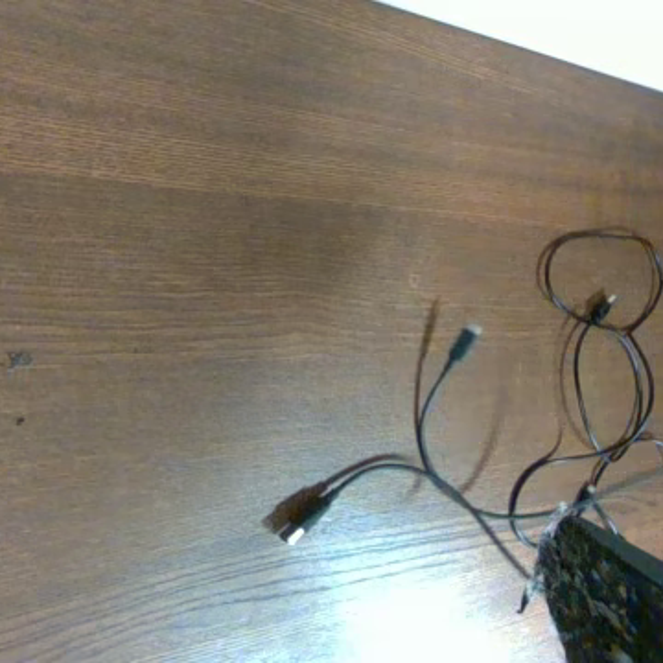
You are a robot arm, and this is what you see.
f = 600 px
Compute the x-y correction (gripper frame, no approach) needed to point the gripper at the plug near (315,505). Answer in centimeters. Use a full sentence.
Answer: The alignment correction needed for the plug near (315,505) in the gripper's own frame is 2.9 cm to the right and 21.7 cm down.
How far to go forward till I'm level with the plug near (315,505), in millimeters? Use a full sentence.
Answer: Ignoring sideways offset, the plug near (315,505) is ahead of the fingertips along the tool axis by 248 mm.
